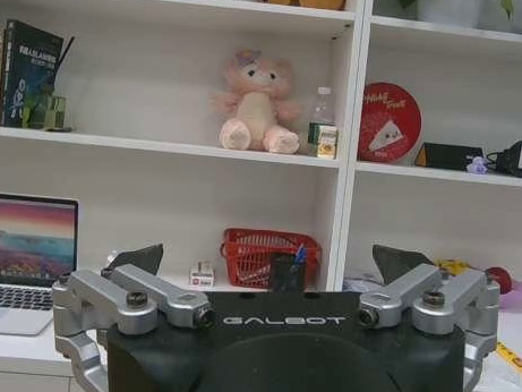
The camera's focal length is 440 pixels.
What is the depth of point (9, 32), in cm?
104.0
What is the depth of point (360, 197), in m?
1.29
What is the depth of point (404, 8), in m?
1.22
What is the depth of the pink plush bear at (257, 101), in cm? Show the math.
Physical size ≈ 20.0 cm
Edges: (215, 100), (291, 102)
Apparent size = sqrt((291 - 215)^2 + (102 - 100)^2) = 76 px
Distance from the camera = focal length * physical size / apparent size = 440 * 20.0 / 76 = 115.8 cm
